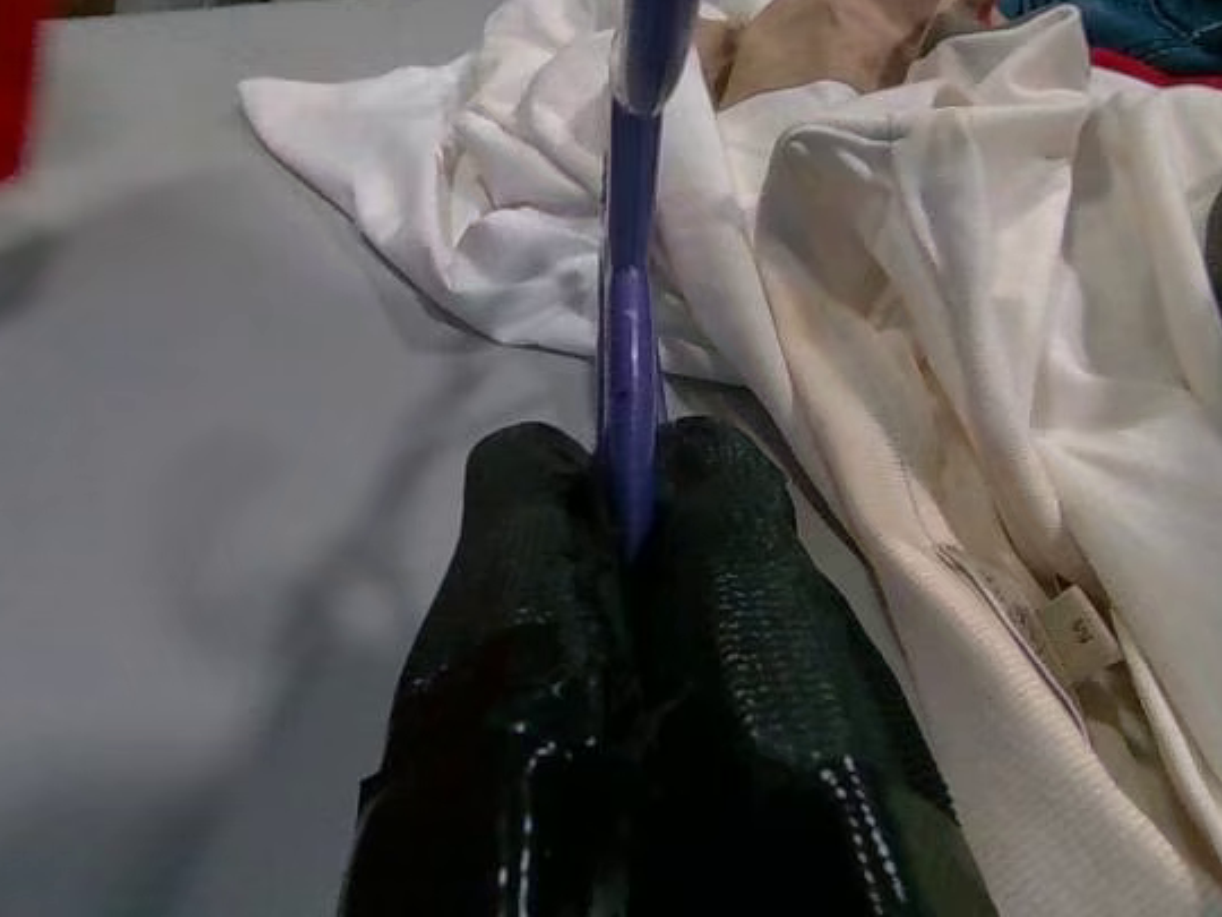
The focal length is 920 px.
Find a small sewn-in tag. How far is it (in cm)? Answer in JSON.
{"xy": [1078, 635], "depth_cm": 16.4}
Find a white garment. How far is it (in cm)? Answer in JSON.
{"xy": [942, 266], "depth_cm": 19.5}
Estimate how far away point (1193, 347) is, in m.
0.18
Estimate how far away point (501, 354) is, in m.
0.27
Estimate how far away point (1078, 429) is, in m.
0.18
